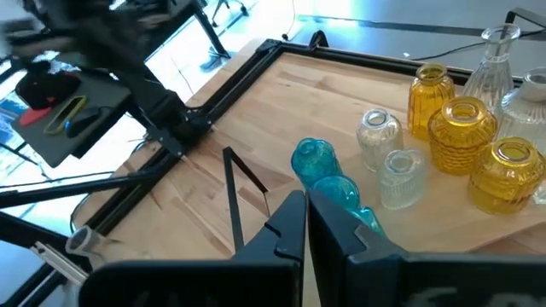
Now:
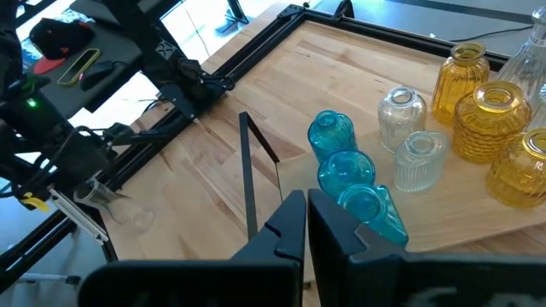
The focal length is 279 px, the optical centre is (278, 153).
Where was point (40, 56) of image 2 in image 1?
[26, 107]
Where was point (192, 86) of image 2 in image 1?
[178, 124]
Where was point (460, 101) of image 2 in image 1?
[432, 118]
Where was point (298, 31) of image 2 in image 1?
[276, 63]
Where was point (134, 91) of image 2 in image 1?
[122, 134]
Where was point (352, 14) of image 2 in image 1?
[326, 44]
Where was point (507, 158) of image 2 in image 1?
[482, 168]
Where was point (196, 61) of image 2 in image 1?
[180, 100]
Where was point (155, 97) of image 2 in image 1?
[143, 138]
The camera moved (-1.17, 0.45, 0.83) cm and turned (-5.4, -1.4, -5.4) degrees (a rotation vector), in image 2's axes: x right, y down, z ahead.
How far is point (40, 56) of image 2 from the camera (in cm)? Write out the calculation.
In image 1: (26, 107)
Lens distortion: small
With the camera's turn undone = (26, 107) rotated by (5.4, 1.4, 5.4) degrees = (39, 57)
Shift in x = 39 − 40 = -1 px, too small to triangulate
Estimated depth ≈ 118.4 cm
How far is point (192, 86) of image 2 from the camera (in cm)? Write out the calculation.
In image 1: (178, 124)
Lens distortion: small
With the camera's turn undone = (178, 124) rotated by (5.4, 1.4, 5.4) degrees = (189, 88)
Shift in x = 189 − 192 = -3 px, too small to triangulate
Estimated depth ≈ 66.7 cm
